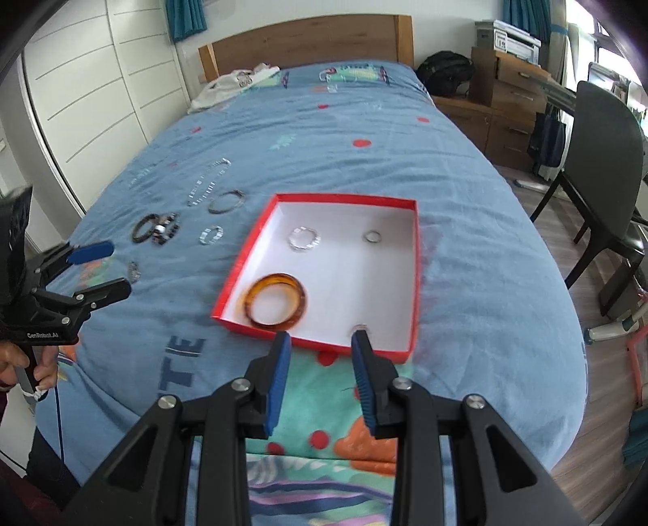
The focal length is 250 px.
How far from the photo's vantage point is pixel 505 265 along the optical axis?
0.860 feet

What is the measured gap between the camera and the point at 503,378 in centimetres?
18.1

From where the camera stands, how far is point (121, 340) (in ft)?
0.902

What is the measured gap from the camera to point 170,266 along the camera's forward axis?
1.135ft

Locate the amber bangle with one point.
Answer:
(276, 300)

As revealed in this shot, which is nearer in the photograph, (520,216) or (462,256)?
(462,256)

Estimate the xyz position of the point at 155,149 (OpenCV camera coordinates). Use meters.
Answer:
(-0.720, -0.534, 0.813)

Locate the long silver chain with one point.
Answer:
(209, 182)

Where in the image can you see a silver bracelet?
[304, 239]

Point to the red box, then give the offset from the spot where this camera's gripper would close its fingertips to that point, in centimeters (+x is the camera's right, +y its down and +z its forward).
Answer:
(259, 239), offset (-8.2, -8.0, 19.5)

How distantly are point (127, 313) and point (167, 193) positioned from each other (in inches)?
12.87

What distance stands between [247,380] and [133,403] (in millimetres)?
298

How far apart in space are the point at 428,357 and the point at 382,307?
0.074 meters

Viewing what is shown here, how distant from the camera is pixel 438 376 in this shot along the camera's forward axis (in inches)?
7.93

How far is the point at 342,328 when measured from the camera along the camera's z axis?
0.255 metres

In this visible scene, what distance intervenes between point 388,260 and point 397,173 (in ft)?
0.667

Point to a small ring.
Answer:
[373, 237]

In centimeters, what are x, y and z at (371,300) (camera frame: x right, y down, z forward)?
(5.6, 3.1, 26.8)

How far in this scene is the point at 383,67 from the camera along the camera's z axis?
1.014 meters

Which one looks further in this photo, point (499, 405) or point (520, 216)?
point (520, 216)

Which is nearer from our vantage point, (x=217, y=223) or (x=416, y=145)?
(x=217, y=223)

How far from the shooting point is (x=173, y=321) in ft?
0.936

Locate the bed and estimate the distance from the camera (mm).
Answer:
(466, 211), 329 mm
